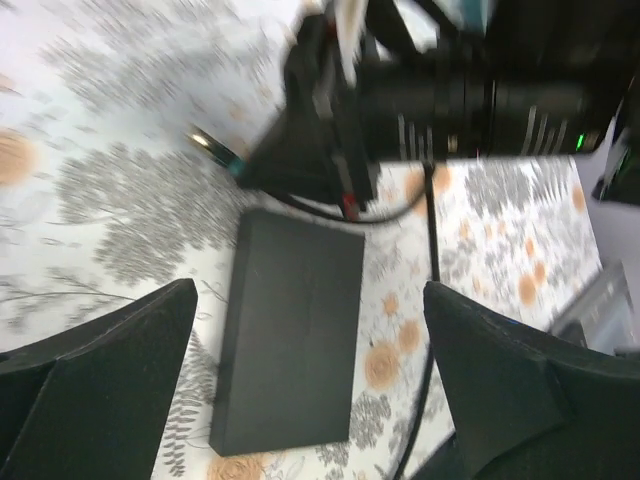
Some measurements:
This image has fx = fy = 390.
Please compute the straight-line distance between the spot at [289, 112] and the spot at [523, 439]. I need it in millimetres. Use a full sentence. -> The actual distance between the spot at [289, 112] and the spot at [523, 439] is close to 174 mm.
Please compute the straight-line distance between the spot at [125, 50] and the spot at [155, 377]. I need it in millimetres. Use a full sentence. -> The actual distance between the spot at [125, 50] and the spot at [155, 377] is close to 223 mm.
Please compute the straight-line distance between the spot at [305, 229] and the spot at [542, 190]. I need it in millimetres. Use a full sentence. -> The actual distance between the spot at [305, 229] and the spot at [542, 190] is close to 416 mm.
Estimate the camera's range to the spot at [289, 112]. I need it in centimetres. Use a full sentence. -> The spot at [289, 112] has a depth from the camera of 20.5 cm.
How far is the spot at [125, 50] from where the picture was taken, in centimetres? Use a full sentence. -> The distance between the lens and the spot at [125, 50] is 24.8 cm.
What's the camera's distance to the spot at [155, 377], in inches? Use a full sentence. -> Looking through the camera, the spot at [155, 377] is about 4.5 in away.
